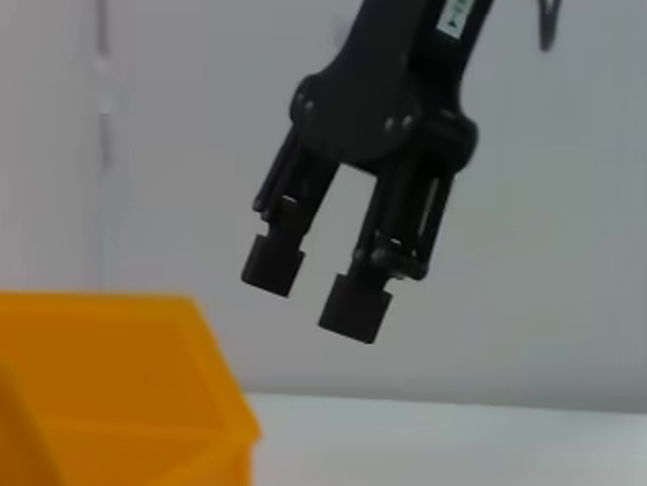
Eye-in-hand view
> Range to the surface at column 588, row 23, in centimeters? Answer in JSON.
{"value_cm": 83.1}
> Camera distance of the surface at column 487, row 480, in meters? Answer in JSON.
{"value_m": 0.690}
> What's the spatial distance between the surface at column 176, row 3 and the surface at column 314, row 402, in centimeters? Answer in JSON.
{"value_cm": 30.8}
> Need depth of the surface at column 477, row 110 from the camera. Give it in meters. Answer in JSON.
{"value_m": 0.856}
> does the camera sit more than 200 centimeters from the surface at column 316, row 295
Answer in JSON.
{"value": false}
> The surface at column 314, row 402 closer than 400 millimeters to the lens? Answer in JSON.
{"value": false}
